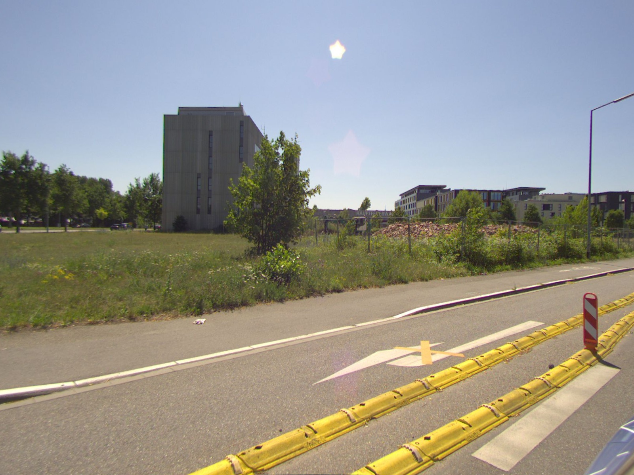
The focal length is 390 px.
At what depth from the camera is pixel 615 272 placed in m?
16.3

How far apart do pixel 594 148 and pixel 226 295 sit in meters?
23.3

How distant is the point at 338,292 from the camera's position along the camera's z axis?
9.16 m

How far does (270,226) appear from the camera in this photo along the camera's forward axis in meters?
16.3

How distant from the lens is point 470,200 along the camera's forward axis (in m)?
71.5

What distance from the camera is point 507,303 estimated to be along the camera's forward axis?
8550 mm

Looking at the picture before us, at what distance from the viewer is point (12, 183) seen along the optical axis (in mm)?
50218

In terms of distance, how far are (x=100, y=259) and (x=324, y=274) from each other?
19.8 feet

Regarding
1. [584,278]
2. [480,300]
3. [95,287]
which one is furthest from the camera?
[584,278]

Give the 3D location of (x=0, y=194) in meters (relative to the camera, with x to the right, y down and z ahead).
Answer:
(-40.39, -5.33, 50.23)

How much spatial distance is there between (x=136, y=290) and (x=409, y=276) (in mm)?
7132

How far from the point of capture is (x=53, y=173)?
2143 inches

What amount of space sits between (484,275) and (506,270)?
2.39 metres

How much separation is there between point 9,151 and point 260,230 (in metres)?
52.1

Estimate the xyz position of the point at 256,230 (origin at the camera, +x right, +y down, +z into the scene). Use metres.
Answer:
(-2.30, -0.25, 15.06)

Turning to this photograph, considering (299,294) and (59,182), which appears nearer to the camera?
(299,294)

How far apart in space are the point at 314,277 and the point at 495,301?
13.5ft

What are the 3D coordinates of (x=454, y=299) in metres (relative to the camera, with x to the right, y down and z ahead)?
(2.95, 1.29, 8.47)

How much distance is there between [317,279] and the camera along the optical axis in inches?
369

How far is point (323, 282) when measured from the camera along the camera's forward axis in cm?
940

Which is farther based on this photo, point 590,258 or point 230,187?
point 590,258

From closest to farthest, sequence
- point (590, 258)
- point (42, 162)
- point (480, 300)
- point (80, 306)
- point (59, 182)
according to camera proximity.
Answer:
point (80, 306) → point (480, 300) → point (590, 258) → point (42, 162) → point (59, 182)
